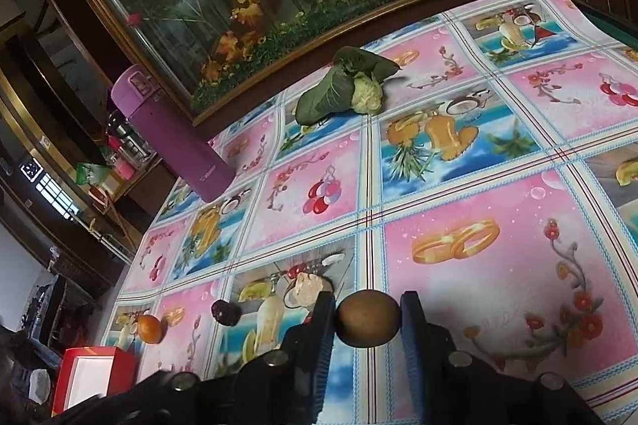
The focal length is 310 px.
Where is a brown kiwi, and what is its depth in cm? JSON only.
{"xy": [369, 318], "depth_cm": 10.9}
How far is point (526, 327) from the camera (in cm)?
12.5
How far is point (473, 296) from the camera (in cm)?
14.9
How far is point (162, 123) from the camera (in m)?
0.31
